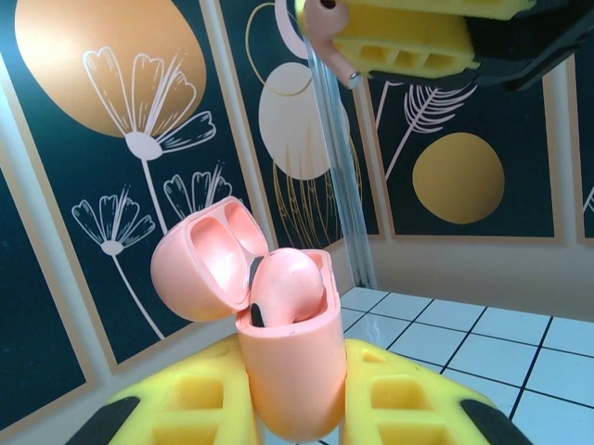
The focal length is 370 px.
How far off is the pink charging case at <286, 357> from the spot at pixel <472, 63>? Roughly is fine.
5 in
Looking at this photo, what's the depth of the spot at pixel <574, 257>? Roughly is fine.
24 in
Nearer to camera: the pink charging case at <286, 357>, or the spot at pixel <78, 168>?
the pink charging case at <286, 357>
